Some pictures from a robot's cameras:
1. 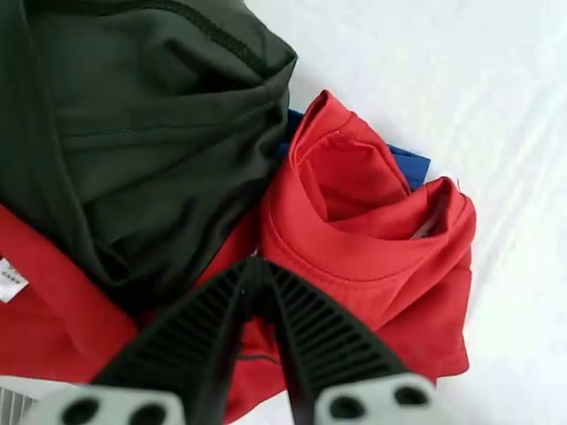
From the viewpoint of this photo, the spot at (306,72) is 20.6 cm away.
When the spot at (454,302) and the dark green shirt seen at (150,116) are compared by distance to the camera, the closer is the dark green shirt seen at (150,116).
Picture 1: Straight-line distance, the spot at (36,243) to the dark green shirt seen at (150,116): 7.5 cm.
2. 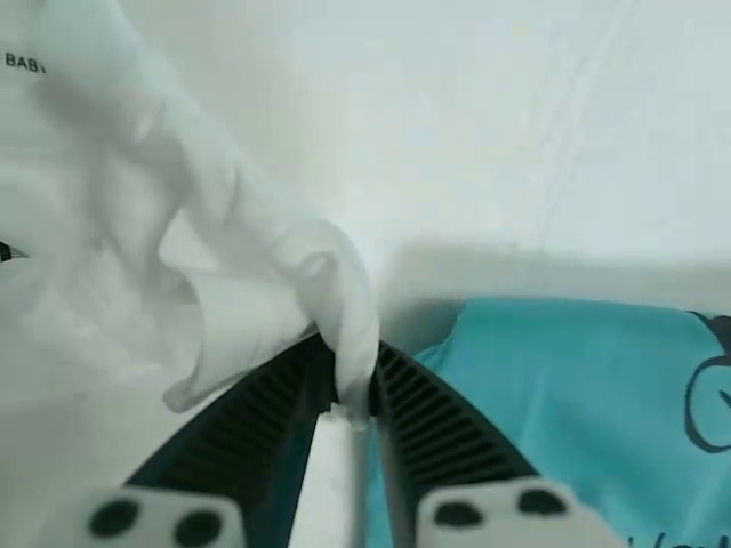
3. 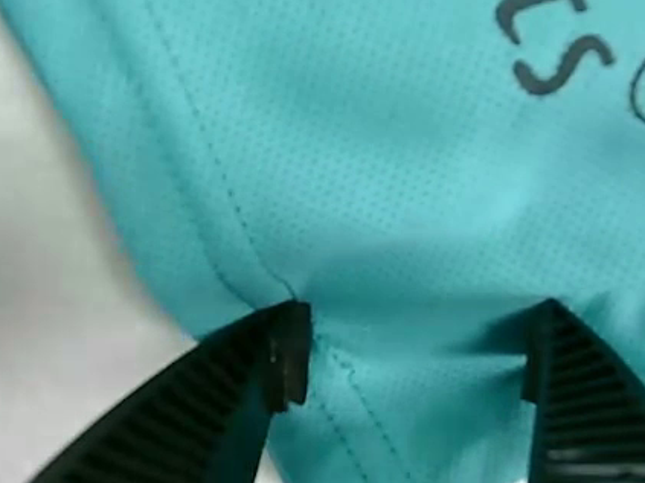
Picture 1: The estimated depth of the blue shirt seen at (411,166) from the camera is 19.9 cm.
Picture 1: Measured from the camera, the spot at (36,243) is 17.2 cm away.
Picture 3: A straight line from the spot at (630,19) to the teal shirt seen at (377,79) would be 4.2 cm long.
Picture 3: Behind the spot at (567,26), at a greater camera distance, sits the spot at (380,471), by 2.6 cm.
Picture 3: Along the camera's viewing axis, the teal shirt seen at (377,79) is 10.8 cm out.
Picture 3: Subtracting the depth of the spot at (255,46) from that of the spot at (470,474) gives 2.9 cm.
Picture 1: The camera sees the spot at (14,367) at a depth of 19.8 cm.
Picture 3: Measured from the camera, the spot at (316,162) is 11.2 cm away.
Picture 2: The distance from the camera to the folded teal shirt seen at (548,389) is 14.3 cm.
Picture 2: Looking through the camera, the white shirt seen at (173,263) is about 14.2 cm away.
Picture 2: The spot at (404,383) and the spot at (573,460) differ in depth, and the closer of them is the spot at (404,383).
